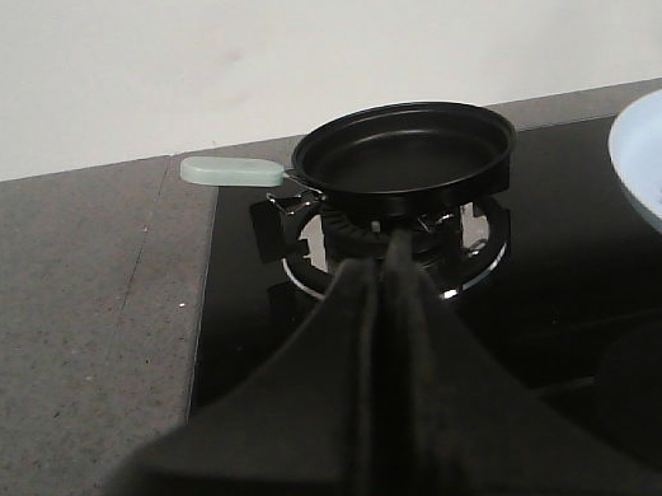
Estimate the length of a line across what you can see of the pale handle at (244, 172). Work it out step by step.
True size ≈ 6.2 cm
Edge pixels: (179, 169), (282, 174)
Size in pixels = √((282 − 179)² + (174 − 169)²) = 103 px
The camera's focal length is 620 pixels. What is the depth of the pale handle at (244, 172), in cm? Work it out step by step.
Distance from the camera = focal length × true size ÷ size in pixels = 620 × 6.2 ÷ 103 = 37.3 cm
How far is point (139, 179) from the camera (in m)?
0.660
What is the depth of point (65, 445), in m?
0.350
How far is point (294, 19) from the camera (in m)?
0.679
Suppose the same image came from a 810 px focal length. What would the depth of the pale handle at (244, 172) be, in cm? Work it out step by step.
Distance from the camera = focal length × true size ÷ size in pixels = 810 × 6.2 ÷ 103 = 48.8 cm
